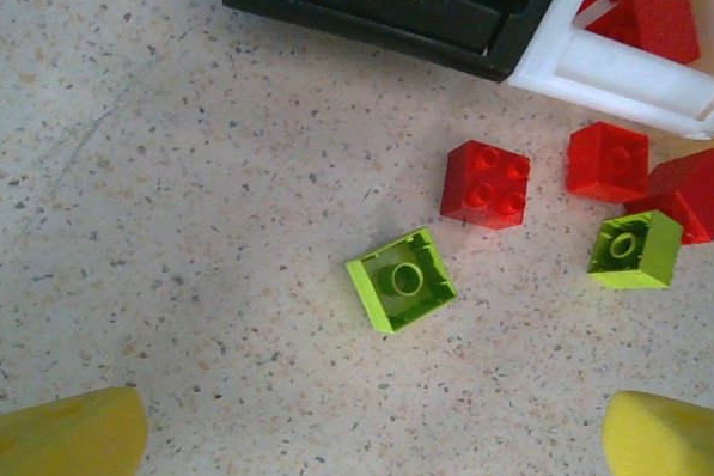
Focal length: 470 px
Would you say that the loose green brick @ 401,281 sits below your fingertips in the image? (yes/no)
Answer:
no
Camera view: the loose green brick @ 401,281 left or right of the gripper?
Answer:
right
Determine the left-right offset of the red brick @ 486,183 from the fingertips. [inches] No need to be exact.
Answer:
2 in right
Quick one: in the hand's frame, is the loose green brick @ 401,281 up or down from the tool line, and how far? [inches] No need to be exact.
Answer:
1 in down
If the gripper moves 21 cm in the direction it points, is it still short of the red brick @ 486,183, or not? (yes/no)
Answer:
no
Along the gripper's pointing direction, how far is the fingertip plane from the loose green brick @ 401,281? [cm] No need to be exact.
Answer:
9 cm
